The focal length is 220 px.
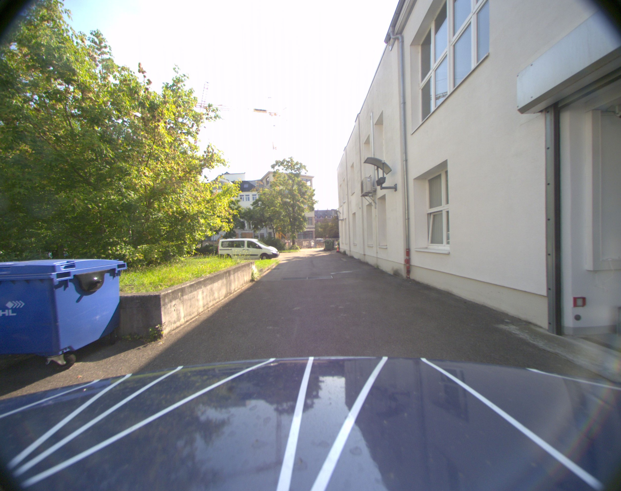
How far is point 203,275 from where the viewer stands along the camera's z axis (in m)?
5.66

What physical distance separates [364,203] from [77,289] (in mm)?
11982

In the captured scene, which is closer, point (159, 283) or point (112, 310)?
point (112, 310)

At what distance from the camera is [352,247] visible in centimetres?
1693

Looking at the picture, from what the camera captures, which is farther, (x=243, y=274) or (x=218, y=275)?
(x=243, y=274)

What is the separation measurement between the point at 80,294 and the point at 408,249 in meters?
7.65

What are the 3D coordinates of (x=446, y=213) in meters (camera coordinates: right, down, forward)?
(3.71, -0.95, 6.02)

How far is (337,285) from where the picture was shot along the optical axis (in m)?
8.16

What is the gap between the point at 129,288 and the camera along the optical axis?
4.60 meters

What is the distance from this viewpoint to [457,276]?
16.5ft

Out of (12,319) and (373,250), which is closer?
(12,319)

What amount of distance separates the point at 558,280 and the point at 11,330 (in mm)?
6743

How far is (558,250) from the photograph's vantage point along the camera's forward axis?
2.98 meters

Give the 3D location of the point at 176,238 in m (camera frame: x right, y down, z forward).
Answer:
(-4.81, -0.34, 7.75)

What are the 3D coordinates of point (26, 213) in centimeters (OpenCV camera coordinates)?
(-657, -79, 502)

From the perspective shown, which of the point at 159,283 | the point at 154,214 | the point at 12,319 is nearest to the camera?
the point at 12,319

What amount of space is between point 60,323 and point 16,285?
0.57 m

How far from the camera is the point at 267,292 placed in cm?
731

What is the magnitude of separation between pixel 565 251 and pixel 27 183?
32.2 ft

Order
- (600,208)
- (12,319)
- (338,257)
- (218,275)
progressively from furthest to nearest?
(338,257) > (218,275) > (600,208) > (12,319)

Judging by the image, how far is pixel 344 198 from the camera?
19855 millimetres

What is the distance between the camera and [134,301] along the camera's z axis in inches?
146

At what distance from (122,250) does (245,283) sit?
3767 millimetres
